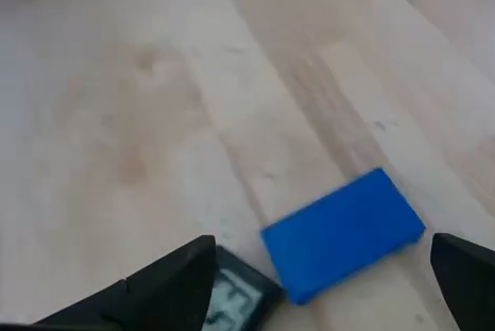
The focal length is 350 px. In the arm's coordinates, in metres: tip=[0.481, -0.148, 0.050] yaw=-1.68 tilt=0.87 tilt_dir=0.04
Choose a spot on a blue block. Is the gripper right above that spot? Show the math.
Blue block: at (359, 224)
Spot straight below the gripper: (330, 272)
Gap right in the image ≈ 0.013 m
Gap up in the image ≈ 0.020 m
Image right, in the arm's axes = (cos(yaw), sin(yaw)) = (cos(-1.68), sin(-1.68)) = (-0.109, -0.994)
Image up, in the arm's axes = (-sin(yaw), cos(yaw)) = (0.994, -0.109)
Move = gap right × image right + gap up × image up = 0.013 × (-0.109, -0.994) + 0.020 × (0.994, -0.109) = (0.018, -0.015) m
Target = tip + move = (0.481, -0.148) + (0.018, -0.015) = (0.499, -0.163) m
Length of the move = √(0.018² + (-0.015)²) = 0.023 m
Lined up (within 0.02 m)? 0.023 ≥ 0.02, so no
